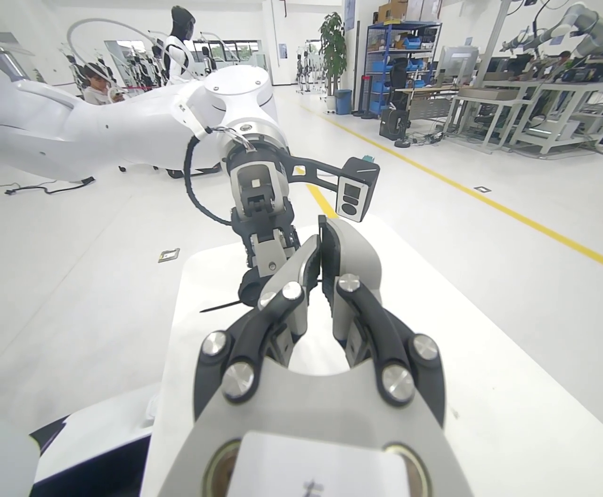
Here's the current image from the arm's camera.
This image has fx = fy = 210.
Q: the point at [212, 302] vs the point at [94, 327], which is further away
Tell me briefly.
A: It's the point at [94, 327].
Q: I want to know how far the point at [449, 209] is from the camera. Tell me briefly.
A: The point at [449, 209] sits about 1.93m away.
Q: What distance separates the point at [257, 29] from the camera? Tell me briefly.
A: Estimated at 5.34m.
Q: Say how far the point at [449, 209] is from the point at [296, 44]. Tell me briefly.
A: Best guess: 6.32m.
